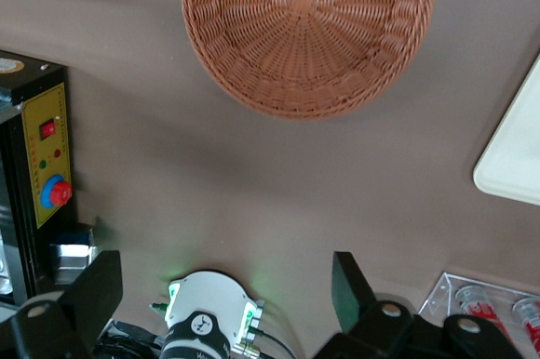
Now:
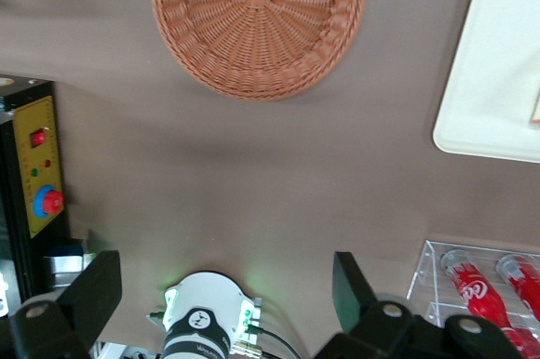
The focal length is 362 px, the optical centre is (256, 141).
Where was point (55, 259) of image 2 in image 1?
[61, 247]
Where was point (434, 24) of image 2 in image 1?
[500, 55]
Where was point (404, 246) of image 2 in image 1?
[419, 274]
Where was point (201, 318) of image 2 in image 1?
[204, 323]
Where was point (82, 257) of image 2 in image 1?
[88, 246]
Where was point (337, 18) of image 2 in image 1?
[391, 37]
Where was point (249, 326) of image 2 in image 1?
[250, 328]
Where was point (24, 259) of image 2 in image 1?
[30, 247]
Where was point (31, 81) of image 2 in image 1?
[43, 66]
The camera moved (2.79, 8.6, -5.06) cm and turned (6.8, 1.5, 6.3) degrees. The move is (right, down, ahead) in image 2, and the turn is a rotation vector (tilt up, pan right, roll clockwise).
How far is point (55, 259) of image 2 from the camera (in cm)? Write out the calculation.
In image 1: (61, 247)
Lens distortion: small
Corrected for the turn = (61, 247) rotated by (-6.8, -1.5, -6.3) degrees = (55, 321)
Shift in y = 321 − 259 = 62 px
Pixels from centre = 321 − 141 = 180 px
Depth = (focal length × move down − pixels from centre × move ahead) ÷ shift = (362 × 8.6 − 180 × (-5.06)) ÷ 62 = (3113.2 − (-910.8)) ÷ 62 = 4024 ÷ 62 = 64.9 cm
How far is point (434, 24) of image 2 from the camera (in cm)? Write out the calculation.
In image 1: (500, 55)
Lens distortion: small
Corrected for the turn = (500, 55) rotated by (-6.8, -1.5, -6.3) degrees = (473, 76)
Shift in y = 76 − 24 = 52 px
Pixels from centre = 76 − 141 = -65 px
Depth = (focal length × move down − pixels from centre × move ahead) ÷ shift = (362 × 8.6 − (-65) × (-5.06)) ÷ 52 = (3113.2 − 328.9) ÷ 52 = 2784.3 ÷ 52 = 53.5 cm
